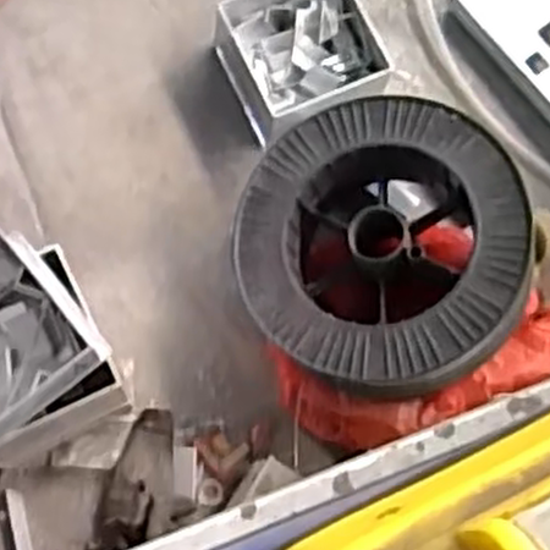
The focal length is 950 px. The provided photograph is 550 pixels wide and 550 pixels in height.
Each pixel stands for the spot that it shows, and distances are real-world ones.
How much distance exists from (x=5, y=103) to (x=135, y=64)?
16.8 cm

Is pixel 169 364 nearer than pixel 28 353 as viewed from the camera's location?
No

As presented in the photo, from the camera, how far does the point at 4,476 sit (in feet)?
3.260

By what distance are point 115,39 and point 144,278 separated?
321 mm

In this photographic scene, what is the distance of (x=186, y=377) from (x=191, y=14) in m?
0.466

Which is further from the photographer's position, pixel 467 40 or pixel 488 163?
pixel 467 40

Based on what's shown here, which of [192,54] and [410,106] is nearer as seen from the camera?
[410,106]

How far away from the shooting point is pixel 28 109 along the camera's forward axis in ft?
3.833

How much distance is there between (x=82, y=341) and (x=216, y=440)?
241mm

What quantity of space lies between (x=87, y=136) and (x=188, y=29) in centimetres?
18.7

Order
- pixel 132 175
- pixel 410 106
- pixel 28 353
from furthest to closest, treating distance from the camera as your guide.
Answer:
1. pixel 132 175
2. pixel 410 106
3. pixel 28 353

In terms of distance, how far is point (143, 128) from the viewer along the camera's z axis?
3.827 feet

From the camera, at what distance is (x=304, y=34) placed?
3.720 feet

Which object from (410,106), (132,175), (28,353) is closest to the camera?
(28,353)

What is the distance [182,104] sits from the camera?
1175 mm

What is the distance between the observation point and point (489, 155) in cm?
93.9

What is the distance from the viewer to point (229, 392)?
1.037 metres

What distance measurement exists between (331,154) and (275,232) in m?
0.100

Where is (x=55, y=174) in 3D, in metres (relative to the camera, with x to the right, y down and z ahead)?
(-0.263, -0.121, 1.131)

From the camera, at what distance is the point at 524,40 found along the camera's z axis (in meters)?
1.160

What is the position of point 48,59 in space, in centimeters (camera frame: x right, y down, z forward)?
(-28.4, -27.0, 118.3)

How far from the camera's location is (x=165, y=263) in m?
1.096

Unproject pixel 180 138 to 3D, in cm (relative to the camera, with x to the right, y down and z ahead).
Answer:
(-11.6, -16.7, 116.1)
